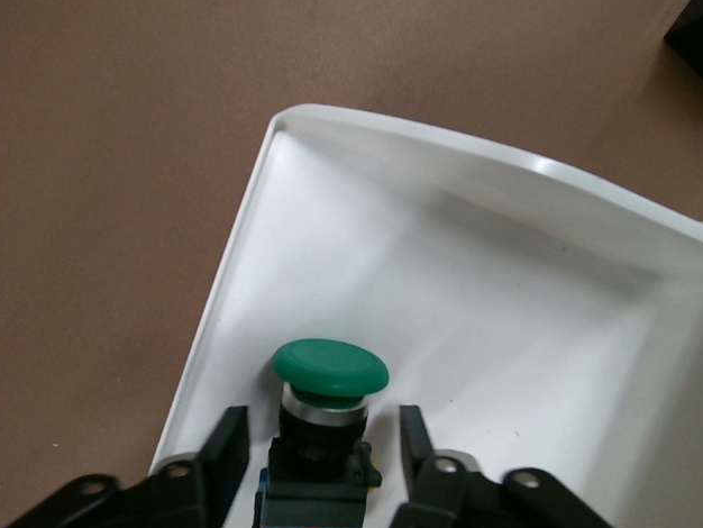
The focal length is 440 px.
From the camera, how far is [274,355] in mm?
141

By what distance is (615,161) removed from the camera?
265 millimetres

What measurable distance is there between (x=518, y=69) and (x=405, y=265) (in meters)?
0.163

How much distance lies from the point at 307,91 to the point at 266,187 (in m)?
0.111

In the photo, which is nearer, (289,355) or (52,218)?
(289,355)

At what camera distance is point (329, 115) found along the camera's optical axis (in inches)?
5.06

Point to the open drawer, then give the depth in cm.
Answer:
(462, 300), 16.7 cm

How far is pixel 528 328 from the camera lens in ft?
0.572

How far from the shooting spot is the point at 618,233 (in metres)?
0.143

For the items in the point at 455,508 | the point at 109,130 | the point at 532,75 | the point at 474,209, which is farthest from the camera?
the point at 532,75

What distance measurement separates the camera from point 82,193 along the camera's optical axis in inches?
8.70

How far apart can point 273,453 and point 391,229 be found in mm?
85

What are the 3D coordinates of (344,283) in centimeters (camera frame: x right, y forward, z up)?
(-0.3, 15.6, -0.7)

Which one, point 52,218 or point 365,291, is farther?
point 52,218

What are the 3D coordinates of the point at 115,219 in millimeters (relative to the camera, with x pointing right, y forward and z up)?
(-123, 225, 23)

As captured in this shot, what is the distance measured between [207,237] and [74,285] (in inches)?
2.85

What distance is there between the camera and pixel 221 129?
0.228 meters

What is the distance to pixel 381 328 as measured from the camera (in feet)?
0.528
